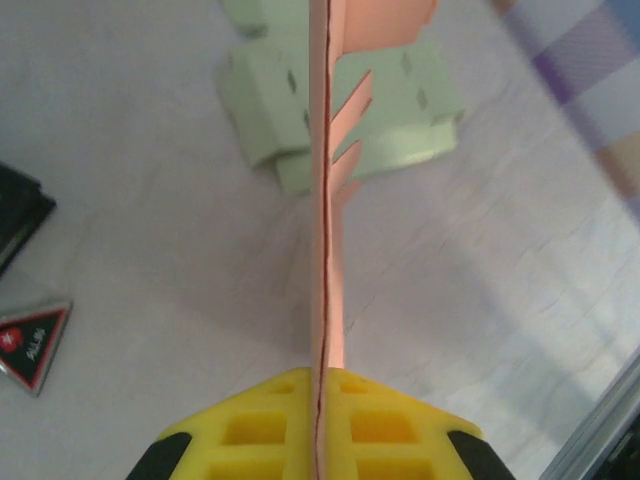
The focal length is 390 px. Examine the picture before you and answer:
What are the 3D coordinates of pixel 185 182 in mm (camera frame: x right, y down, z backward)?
(-116, -53, -353)

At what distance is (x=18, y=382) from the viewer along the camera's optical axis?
271 millimetres

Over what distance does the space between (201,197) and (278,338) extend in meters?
0.14

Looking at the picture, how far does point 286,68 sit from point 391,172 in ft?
0.50

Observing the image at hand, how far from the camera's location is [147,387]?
30.2 centimetres

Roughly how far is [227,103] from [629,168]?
593mm

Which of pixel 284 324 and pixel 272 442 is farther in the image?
pixel 284 324

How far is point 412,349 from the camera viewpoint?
1.255 feet

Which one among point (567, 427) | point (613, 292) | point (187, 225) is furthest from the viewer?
point (613, 292)

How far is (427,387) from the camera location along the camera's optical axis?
37.7 cm

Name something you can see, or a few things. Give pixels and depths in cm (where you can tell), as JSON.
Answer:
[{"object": "orange paper box", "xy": [322, 200]}, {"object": "green blank", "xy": [400, 110], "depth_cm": 42.4}, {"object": "red triangle", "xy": [35, 345], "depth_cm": 28.0}]

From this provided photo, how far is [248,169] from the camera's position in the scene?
376mm

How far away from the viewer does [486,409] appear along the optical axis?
1.286 feet

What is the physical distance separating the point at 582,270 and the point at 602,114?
0.26m

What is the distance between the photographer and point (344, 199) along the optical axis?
0.39m

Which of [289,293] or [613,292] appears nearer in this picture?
[289,293]

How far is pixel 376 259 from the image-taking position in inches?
15.56

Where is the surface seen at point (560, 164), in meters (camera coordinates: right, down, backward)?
(0.330, -0.103, -0.522)
